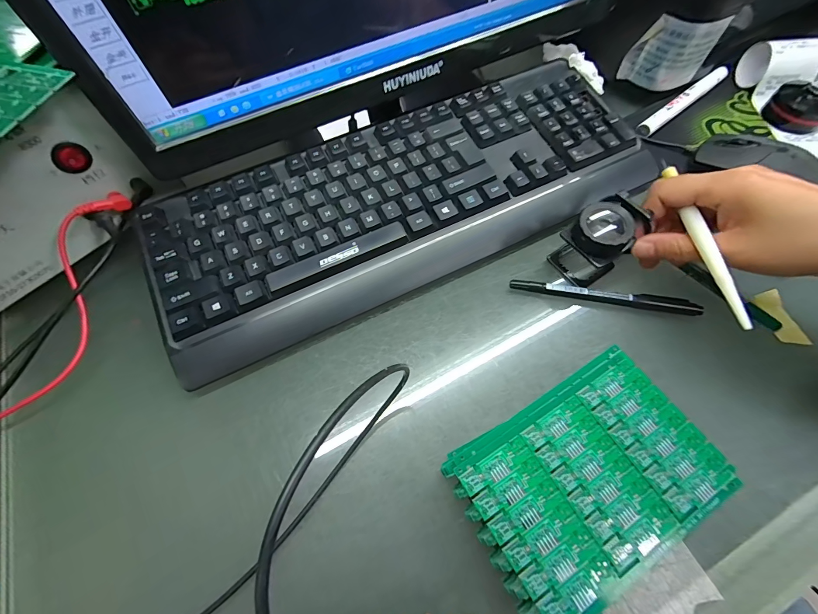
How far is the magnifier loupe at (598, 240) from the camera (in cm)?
27.3
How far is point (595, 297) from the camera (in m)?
0.269
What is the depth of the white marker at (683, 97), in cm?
36.8
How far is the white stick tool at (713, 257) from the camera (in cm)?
23.0
